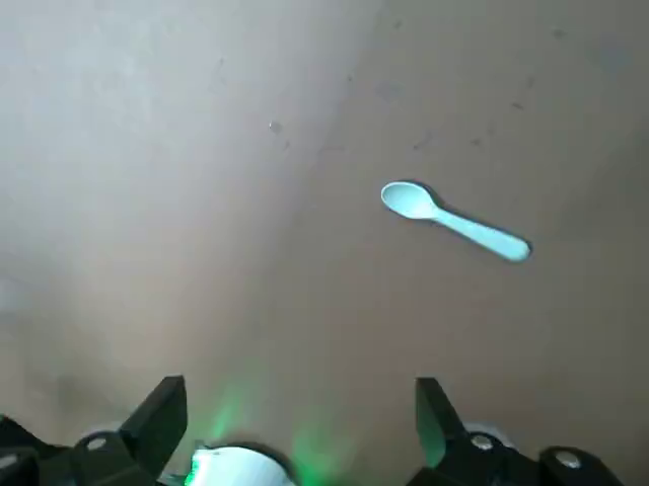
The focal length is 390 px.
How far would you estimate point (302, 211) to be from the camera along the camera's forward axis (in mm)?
416

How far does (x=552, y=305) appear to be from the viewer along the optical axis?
42.0cm

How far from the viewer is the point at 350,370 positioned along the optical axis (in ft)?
1.698

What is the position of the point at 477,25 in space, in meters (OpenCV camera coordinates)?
(0.120, -0.175, 0.310)

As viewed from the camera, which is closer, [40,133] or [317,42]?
[317,42]

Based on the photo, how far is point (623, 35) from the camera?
0.297 m

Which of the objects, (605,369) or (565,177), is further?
(605,369)

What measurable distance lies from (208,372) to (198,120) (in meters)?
0.360

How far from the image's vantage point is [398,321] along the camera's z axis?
46.5 cm

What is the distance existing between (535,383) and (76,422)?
75.0 centimetres

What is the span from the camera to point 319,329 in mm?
492

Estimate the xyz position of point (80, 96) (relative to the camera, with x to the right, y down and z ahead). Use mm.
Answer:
(-247, -150, 393)

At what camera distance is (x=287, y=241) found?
1.433 feet

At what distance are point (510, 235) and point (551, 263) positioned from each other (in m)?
0.054

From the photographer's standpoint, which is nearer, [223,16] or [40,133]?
[223,16]

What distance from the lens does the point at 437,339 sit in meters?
0.468

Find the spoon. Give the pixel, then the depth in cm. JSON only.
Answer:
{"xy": [452, 221], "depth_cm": 38.9}

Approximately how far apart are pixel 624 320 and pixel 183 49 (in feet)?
1.706
